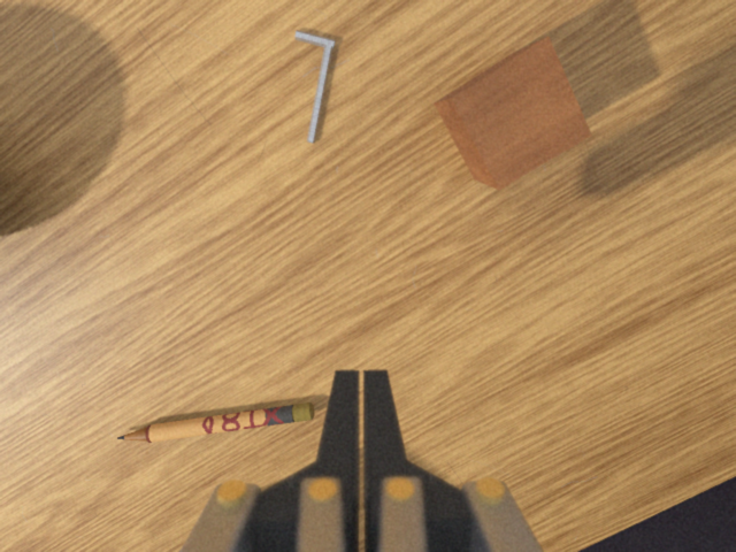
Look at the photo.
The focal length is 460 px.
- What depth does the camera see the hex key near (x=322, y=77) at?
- Depth: 17.2 cm.
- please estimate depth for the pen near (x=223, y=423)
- It's roughly 21.2 cm from the lens.
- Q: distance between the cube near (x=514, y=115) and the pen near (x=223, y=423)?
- Approximately 17.6 cm.
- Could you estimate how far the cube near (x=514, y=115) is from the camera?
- 14.9 cm from the camera.
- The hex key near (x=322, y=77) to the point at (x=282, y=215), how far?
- Roughly 5.6 cm.
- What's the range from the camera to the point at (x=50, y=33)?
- Roughly 16.8 cm.
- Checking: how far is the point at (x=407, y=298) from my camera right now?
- That's 20.4 cm.
